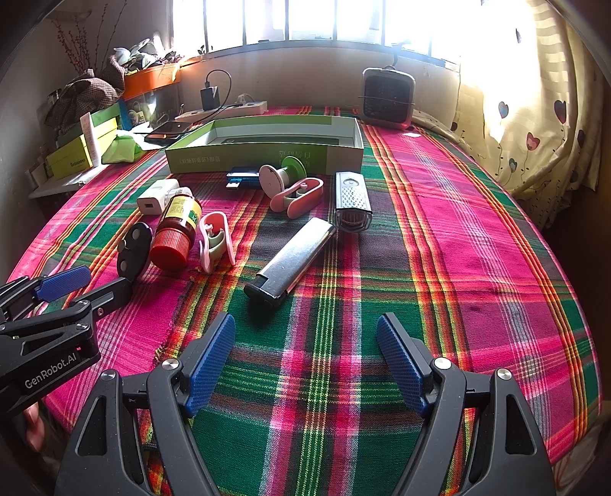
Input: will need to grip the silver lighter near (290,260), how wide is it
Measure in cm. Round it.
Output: 2 centimeters.
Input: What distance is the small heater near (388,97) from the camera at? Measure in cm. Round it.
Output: 38 centimeters.
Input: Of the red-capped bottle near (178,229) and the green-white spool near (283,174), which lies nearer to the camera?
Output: The red-capped bottle.
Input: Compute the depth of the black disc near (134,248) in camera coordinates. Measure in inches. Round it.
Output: 5 inches.
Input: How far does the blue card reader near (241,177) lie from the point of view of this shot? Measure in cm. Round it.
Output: 21 centimeters.
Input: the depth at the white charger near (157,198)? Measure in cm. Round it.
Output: 19 centimeters.
